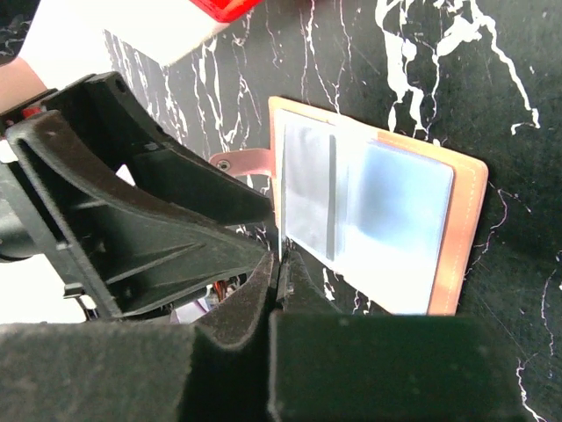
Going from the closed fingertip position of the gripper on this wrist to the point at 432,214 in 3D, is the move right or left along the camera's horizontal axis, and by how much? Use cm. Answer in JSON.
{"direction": "right", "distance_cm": 6.9}

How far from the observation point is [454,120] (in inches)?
6.21

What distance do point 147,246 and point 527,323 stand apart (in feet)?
0.582

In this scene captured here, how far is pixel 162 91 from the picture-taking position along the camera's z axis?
1.479 ft

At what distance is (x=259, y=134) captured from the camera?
295mm

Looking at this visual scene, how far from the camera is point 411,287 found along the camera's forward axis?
7.71 inches

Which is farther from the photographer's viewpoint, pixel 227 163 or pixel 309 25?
pixel 227 163

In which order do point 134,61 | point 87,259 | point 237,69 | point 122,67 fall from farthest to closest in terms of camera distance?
1. point 122,67
2. point 134,61
3. point 237,69
4. point 87,259

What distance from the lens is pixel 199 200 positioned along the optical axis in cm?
22.7

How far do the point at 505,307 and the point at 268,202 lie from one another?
13.9 centimetres

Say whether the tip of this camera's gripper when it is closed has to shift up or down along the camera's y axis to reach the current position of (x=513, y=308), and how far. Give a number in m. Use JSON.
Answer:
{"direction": "down", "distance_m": 0.023}

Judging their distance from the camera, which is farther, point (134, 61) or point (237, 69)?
point (134, 61)

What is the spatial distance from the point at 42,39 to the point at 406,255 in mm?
639

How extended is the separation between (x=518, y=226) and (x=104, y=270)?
0.184 meters

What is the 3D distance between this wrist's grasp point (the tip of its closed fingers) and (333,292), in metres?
0.135

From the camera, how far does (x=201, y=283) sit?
19.9 centimetres

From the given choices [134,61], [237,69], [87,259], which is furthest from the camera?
[134,61]

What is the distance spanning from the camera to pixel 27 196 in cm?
16.7

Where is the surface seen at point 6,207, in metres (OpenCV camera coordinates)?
(-0.128, -0.001, 0.183)

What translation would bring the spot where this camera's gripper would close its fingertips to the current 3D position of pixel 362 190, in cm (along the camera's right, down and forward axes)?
(4.3, -3.0, 5.3)

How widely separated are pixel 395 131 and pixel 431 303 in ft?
0.289

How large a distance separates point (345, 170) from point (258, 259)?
0.221ft

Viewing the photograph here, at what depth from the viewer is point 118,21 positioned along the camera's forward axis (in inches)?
11.87

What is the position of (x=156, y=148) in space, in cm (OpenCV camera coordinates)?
(-6.8, -3.5, 21.4)

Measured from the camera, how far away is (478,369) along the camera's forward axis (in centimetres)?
3.0

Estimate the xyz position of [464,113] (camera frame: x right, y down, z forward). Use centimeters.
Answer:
(7.6, -4.0, 15.3)

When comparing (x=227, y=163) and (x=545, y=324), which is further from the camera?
(x=227, y=163)
